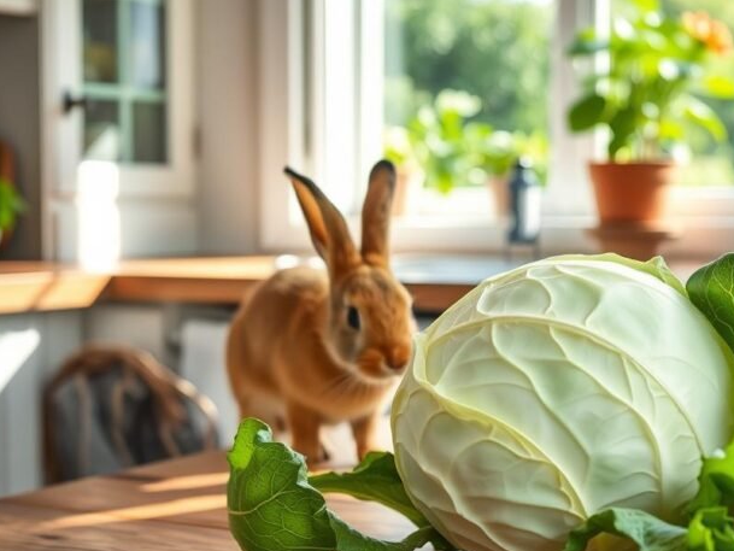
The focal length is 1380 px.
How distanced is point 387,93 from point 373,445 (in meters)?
2.37

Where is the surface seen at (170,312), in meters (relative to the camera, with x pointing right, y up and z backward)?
(-0.37, -0.07, -2.61)

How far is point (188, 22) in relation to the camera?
10.6ft

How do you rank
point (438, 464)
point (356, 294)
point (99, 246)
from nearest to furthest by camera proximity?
point (438, 464)
point (356, 294)
point (99, 246)

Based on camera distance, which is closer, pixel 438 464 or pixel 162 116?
pixel 438 464

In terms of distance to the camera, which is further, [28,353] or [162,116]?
[162,116]

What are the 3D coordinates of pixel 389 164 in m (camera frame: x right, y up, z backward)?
(0.01, 0.07, -0.82)

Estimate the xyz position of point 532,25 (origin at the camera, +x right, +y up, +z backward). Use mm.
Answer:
(369, 557, -3074)

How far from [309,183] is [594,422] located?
12.0 inches

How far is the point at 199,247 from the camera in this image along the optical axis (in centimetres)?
332

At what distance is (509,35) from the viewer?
10.2ft

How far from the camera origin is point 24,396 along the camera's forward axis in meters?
2.51

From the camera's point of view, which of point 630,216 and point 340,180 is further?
point 340,180

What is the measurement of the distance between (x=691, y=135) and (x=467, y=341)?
2.46 meters

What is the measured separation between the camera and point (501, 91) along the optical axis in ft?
10.3

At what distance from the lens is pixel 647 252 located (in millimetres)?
2589

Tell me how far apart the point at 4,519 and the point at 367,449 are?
27 cm

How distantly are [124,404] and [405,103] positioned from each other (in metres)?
1.29

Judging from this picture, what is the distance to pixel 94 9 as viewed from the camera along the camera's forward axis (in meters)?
2.99

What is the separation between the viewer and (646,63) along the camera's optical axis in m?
2.63

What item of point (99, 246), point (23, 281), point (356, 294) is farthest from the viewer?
point (99, 246)

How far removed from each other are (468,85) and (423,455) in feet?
8.66

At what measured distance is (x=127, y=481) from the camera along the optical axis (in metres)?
0.91
